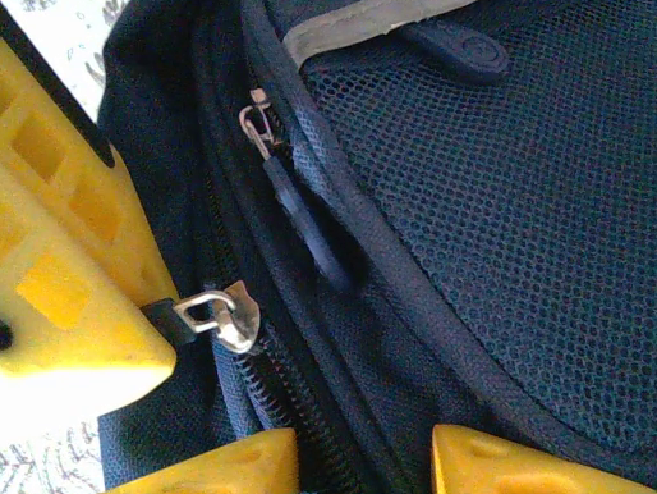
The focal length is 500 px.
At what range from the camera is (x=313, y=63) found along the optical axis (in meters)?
0.10

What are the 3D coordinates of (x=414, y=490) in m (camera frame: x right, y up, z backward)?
(0.016, -0.045, -0.089)

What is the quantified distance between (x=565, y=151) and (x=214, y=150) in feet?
0.26

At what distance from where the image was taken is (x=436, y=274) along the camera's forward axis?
0.09 m

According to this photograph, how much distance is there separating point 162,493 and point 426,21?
10.2 centimetres

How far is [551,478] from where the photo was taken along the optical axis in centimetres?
6.8

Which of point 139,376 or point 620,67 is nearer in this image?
point 139,376

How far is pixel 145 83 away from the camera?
0.13m

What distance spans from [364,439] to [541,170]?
63 mm

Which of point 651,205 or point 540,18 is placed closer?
point 651,205

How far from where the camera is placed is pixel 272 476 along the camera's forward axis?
0.07 meters

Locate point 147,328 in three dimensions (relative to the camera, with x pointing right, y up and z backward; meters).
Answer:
(-0.029, -0.013, -0.083)

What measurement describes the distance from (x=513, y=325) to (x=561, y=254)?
0.02 metres

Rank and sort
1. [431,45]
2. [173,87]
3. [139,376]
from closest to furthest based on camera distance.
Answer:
[139,376] < [431,45] < [173,87]

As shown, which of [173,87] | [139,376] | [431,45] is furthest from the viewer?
[173,87]

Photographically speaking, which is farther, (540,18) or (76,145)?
(540,18)

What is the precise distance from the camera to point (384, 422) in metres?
0.09

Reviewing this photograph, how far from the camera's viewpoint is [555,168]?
0.327ft

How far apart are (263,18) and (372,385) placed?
7.6 centimetres

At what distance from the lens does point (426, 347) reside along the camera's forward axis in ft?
0.31

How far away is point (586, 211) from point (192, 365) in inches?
3.52

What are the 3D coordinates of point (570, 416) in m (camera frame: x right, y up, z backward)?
(0.038, -0.027, -0.076)

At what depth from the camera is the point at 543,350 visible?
81 mm
